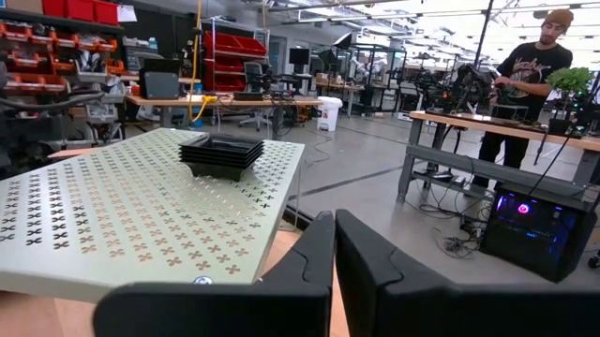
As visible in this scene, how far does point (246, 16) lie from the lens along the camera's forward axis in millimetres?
4474

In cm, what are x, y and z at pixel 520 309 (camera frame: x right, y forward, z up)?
(2.5, 3.4, -1.6)

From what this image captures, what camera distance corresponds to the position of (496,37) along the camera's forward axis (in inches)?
171.25

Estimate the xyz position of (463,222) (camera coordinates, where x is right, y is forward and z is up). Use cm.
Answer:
(139.2, 257.6, -44.4)

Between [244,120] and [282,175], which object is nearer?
[282,175]

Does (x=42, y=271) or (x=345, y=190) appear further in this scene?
(x=345, y=190)

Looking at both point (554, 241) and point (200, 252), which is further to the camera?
point (554, 241)

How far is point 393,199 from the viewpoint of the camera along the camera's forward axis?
2.824 m

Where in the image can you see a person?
(538, 76)

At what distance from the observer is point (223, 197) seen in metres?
0.238

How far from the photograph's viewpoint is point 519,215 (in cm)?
202.8

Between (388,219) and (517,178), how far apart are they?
0.936 meters

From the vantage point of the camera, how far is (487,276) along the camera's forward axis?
1.895m

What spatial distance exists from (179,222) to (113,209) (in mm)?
48

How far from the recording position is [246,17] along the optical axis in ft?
14.685

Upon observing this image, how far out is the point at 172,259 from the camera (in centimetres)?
15.5

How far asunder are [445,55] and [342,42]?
166.8 cm

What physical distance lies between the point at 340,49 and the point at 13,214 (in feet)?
17.076
